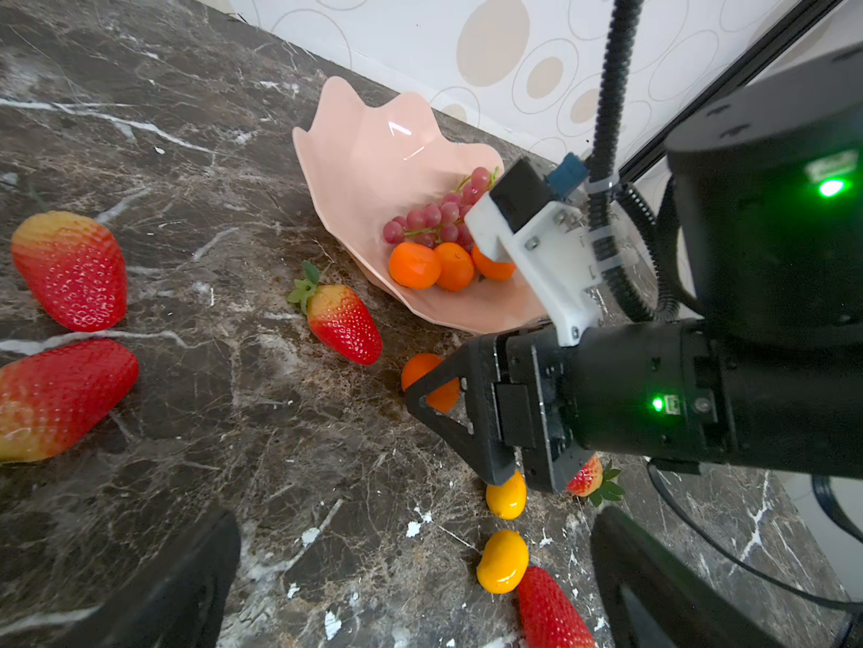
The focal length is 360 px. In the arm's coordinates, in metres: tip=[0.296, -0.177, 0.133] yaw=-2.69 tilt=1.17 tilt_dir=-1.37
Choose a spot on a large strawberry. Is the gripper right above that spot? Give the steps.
Large strawberry: at (336, 314)
Spot straight below the gripper: (283, 571)
Gap right in the image ≈ -0.001 m
Gap up in the image ≈ 0.129 m
Image right, in the arm's axes = (cos(yaw), sin(yaw)) = (cos(-2.69), sin(-2.69)) = (-0.900, -0.436)
Image up, in the arm's axes = (-sin(yaw), cos(yaw)) = (0.436, -0.900)
Move = gap right × image right + gap up × image up = -0.001 × (-0.900, -0.436) + 0.129 × (0.436, -0.900) = (0.057, -0.116) m
Target = tip + move = (0.296, -0.177) + (0.057, -0.116) = (0.353, -0.293) m
Length of the move = √(0.057² + (-0.116)²) = 0.129 m
Lined up (within 0.02 m)? 0.129 ≥ 0.02, so no
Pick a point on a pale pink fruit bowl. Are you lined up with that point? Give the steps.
Pale pink fruit bowl: at (379, 160)
Spot straight below the gripper: (283, 571)
Gap right in the image ≈ 0.020 m
Gap up in the image ≈ 0.312 m
Image right, in the arm's axes = (cos(yaw), sin(yaw)) = (cos(-2.69), sin(-2.69)) = (-0.900, -0.436)
Image up, in the arm's axes = (-sin(yaw), cos(yaw)) = (0.436, -0.900)
Move = gap right × image right + gap up × image up = 0.020 × (-0.900, -0.436) + 0.312 × (0.436, -0.900) = (0.118, -0.290) m
Target = tip + move = (0.296, -0.177) + (0.118, -0.290) = (0.414, -0.467) m
Length of the move = √(0.118² + (-0.290)²) = 0.313 m
Lined up (within 0.02 m)? 0.313 ≥ 0.02, so no
